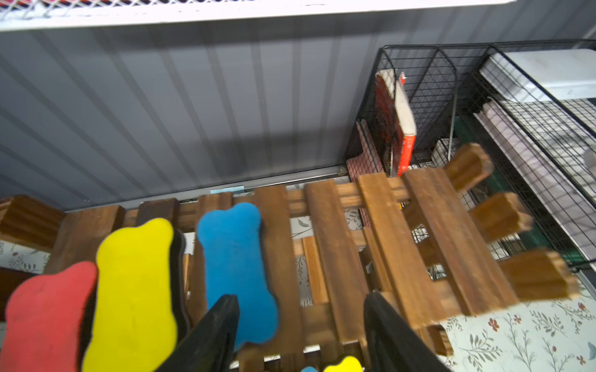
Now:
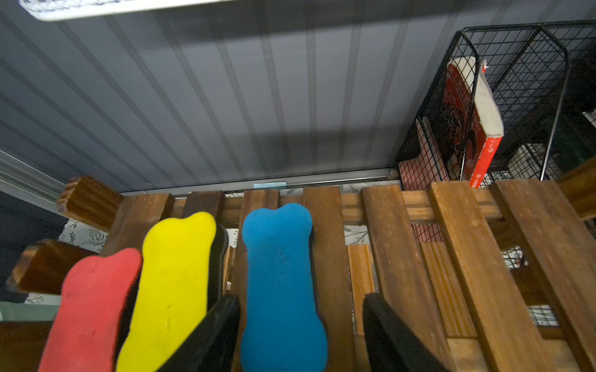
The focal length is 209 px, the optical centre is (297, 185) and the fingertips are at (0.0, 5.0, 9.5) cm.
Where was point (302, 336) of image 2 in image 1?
[255, 307]
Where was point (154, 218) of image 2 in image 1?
[104, 231]
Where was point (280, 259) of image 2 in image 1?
[234, 251]
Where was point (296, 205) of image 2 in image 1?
[246, 204]
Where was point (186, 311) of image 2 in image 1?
[151, 308]
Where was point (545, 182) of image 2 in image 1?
[434, 169]
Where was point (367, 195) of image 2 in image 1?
[308, 190]
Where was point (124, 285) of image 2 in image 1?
[79, 297]
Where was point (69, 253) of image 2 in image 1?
[8, 277]
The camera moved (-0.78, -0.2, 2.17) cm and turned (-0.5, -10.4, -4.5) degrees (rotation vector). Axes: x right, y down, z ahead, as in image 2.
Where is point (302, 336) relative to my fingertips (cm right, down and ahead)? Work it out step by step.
Same point in image 1: (255, 307)
Lens distortion: small
With the camera's turn undone = (255, 307) rotated by (0.5, 10.4, 4.5) degrees = (285, 300)
Disparity in y = 300 − 336 = -36 px
Pixels from centre = 300 − 185 = 115 px
Depth = (focal length × move down − pixels from centre × move ahead) ÷ disparity = (209 × (-0.2) − 115 × 2.17) ÷ (-36) = (-41.8 − 249.55) ÷ (-36) = -291.35 ÷ (-36) = 8.1 cm
Right of the camera ≈ 0.2 cm
Down from the camera ≈ 5.5 cm
From the fingertips = (right, down, depth) − fingertips = (0.2, 5.5, 8.1) − (0.0, 5.0, 9.5) = (0.2, 0.5, -1.4) cm
Would closing now pinch that exact spot? yes
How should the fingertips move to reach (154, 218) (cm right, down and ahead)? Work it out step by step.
Same point in image 1: (104, 231)
Lens distortion: small
With the camera's turn undone = (104, 231) rotated by (0.5, 10.4, 4.5) degrees = (163, 211)
Disparity in x = 163 − 154 = 9 px, too small to triangulate
Depth by eye ≈ 14.3 cm
Right of the camera ≈ -9.8 cm
Down from the camera ≈ 2.1 cm
From the fingertips = (right, down, depth) − fingertips = (-9.8, 2.1, 14.3) − (0.0, 5.0, 9.5) = (-9.8, -2.9, 4.8) cm
Would closing now pinch that exact spot? no
